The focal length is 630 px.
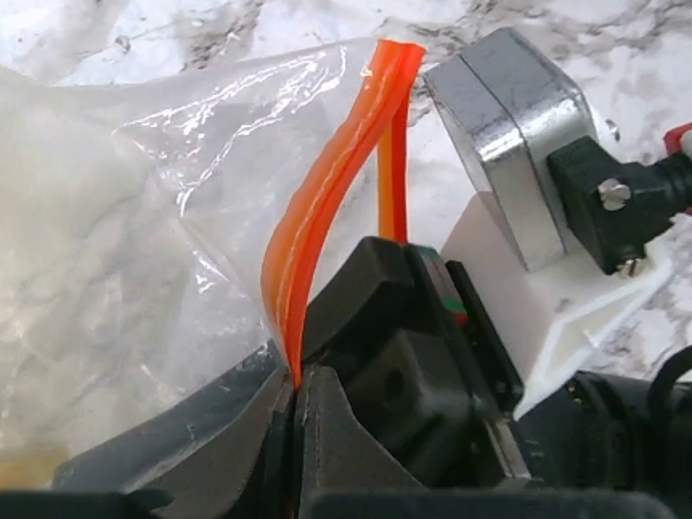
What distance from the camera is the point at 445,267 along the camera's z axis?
179 millimetres

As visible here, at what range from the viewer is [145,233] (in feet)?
1.000

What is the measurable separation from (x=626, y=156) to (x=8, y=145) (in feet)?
1.248

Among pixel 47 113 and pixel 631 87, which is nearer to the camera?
pixel 47 113

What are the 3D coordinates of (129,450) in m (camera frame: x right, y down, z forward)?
(-0.060, 0.053, 0.170)

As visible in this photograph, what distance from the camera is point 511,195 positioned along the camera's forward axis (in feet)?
0.437

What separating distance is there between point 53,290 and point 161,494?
239 mm

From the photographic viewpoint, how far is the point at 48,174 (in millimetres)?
294

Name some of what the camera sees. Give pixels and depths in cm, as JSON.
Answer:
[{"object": "orange-red zip strip", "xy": [329, 190], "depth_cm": 14.3}]

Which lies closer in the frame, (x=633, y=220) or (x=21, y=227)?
(x=633, y=220)

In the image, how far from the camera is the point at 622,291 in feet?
0.453

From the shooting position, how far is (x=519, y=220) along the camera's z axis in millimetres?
137

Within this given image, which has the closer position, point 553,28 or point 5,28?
point 5,28

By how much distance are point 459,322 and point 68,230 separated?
0.206m

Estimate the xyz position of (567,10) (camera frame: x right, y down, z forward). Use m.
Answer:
(0.153, -0.171, 0.448)

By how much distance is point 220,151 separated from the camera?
1.059ft

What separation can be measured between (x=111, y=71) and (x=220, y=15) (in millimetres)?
69

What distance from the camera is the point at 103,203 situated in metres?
0.300
